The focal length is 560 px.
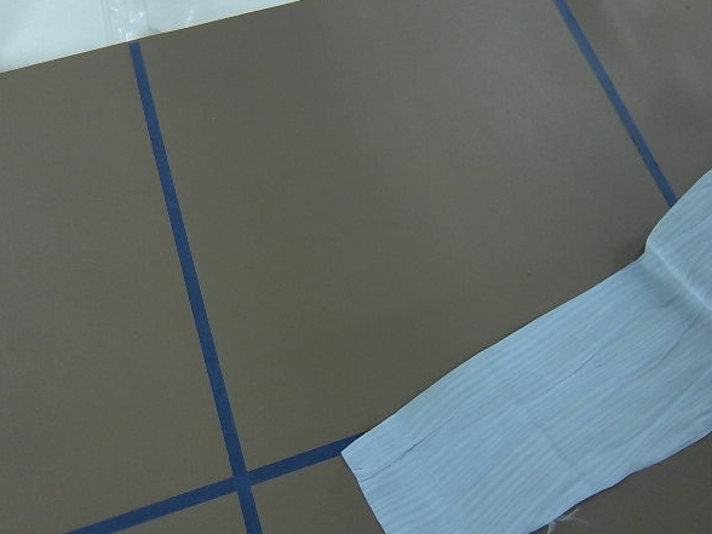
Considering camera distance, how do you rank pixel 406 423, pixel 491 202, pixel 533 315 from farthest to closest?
pixel 491 202, pixel 533 315, pixel 406 423

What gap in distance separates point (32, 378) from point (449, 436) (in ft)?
1.026

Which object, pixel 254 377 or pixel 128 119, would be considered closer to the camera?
pixel 254 377

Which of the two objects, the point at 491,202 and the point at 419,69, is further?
the point at 419,69

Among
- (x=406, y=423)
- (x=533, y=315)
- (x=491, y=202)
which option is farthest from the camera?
(x=491, y=202)

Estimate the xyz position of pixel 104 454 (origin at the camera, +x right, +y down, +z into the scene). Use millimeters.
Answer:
(-180, 135, 400)

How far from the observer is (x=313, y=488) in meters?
0.396

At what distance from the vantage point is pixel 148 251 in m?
0.453

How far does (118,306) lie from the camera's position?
1.431 feet

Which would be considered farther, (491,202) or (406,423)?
(491,202)

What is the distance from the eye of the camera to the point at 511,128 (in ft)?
1.638

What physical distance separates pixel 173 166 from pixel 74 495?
265 millimetres

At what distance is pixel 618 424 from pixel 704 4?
426 mm

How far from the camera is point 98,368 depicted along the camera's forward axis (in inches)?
16.54

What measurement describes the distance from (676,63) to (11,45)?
2.298 ft

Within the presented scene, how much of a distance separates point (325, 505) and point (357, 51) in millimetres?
391

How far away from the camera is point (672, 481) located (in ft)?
1.325

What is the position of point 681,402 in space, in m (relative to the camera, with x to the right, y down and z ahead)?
(0.244, 0.102, 0.421)

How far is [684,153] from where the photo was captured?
0.496 m

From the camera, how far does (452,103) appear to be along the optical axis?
507 millimetres

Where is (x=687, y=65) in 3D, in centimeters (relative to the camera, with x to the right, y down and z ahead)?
(31.0, -18.8, 52.8)

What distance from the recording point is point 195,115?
496 millimetres

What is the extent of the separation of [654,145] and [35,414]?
1.802 feet
